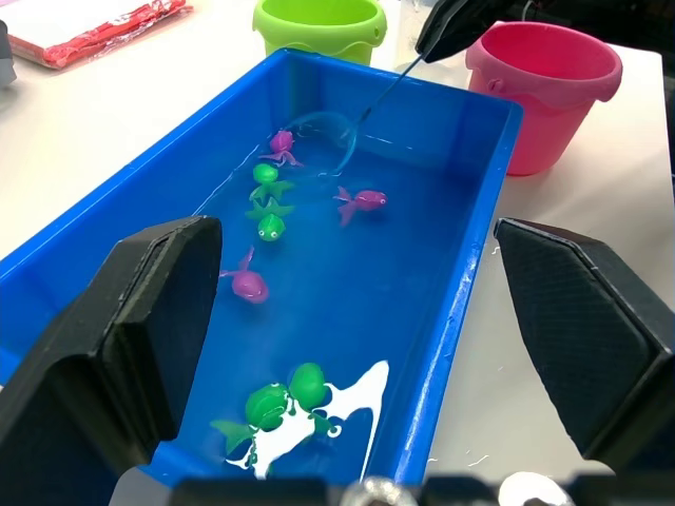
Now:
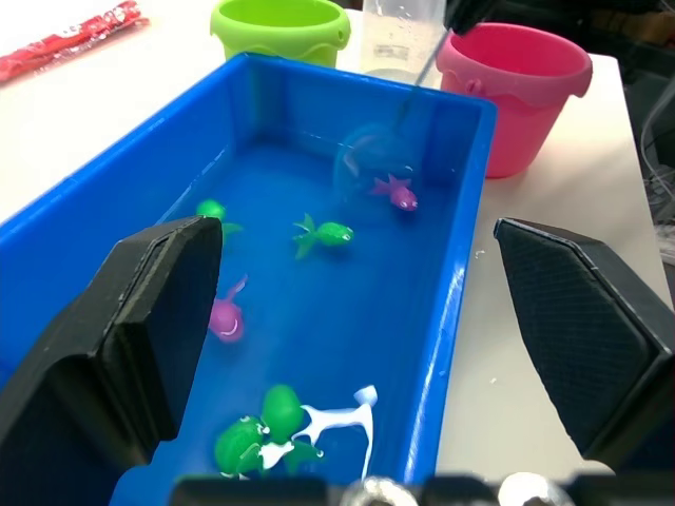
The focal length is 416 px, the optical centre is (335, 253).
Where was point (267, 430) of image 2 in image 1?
[292, 400]
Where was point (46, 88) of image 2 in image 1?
[100, 74]
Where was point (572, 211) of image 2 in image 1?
[594, 211]
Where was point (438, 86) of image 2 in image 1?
[466, 85]
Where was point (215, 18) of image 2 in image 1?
[258, 14]
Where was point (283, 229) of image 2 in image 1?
[313, 217]
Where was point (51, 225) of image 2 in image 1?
[113, 206]
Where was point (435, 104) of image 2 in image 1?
[464, 102]
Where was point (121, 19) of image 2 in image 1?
[168, 7]
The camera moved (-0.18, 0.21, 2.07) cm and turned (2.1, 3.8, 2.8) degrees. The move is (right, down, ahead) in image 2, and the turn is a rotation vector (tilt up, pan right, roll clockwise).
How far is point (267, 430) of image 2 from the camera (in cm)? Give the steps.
Same point in image 1: (292, 400)
Lens distortion: small
Without the rotation = (292, 400) rotated by (-2.1, -3.8, -2.8) degrees = (271, 421)
Shift in y = 421 - 430 = -9 px, too small to triangulate
Depth ≈ 17.4 cm
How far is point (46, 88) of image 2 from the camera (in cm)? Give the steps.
Same point in image 1: (100, 74)
Lens distortion: small
Without the rotation = (100, 74) rotated by (-2.1, -3.8, -2.8) degrees = (58, 97)
Shift in x = 58 - 46 = 12 px
Pixels from centre = 58 - 335 = -277 px
Depth = (focal length · move right - pixels from centre · move ahead) / shift = (416 · (-0.18) - (-277) · 2.07) / 12 = (-74.88 - (-573.39)) / 12 = 498.51 / 12 = 41.5 cm
